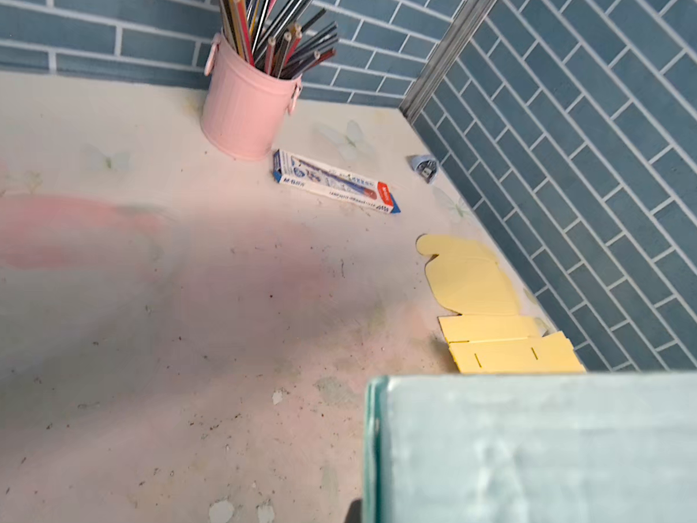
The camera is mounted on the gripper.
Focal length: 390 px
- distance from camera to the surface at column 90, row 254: 37.1 cm.
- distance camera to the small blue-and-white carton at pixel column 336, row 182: 58.2 cm.
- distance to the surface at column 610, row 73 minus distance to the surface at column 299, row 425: 26.8 cm.
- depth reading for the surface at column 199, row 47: 56.0 cm.
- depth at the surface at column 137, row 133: 47.4 cm.
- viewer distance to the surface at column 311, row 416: 37.7 cm.
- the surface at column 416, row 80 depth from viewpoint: 87.3 cm.
